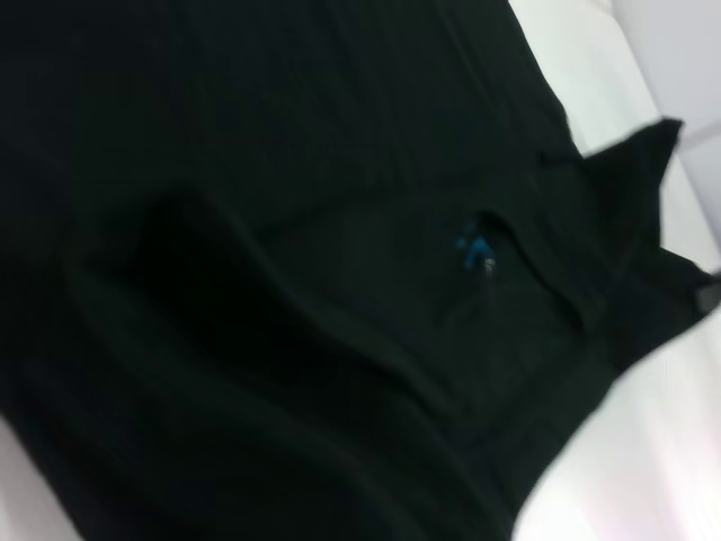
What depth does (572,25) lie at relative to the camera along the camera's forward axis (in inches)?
28.11

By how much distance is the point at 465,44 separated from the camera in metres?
0.462

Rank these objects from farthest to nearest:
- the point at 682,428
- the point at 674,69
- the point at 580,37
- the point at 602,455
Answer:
the point at 674,69 > the point at 580,37 > the point at 682,428 > the point at 602,455

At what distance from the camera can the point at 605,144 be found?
25.75 inches

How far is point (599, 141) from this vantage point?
64.1cm

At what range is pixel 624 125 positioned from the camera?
2.393 ft

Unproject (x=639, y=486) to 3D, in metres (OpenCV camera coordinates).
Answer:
(0.178, 0.131, 0.430)

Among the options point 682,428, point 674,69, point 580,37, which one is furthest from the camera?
point 674,69

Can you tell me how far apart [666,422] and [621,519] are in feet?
0.467

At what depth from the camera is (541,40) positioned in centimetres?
61.6

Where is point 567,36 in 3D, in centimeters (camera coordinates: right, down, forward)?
(21.2, -23.6, 68.5)

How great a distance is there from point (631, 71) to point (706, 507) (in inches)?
21.30

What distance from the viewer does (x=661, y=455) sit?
18.76 inches

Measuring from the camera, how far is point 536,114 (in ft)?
1.693

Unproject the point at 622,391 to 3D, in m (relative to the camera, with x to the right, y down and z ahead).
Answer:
(0.181, 0.079, 0.465)

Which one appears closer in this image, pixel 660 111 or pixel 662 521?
pixel 662 521

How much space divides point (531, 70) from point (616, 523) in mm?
335

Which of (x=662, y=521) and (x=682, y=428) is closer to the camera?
(x=662, y=521)

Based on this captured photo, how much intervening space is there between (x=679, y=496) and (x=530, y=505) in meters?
0.205

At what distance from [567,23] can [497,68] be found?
10.50 inches

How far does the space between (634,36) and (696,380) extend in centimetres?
47.9

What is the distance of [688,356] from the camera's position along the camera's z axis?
24.10 inches

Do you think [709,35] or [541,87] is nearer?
[541,87]
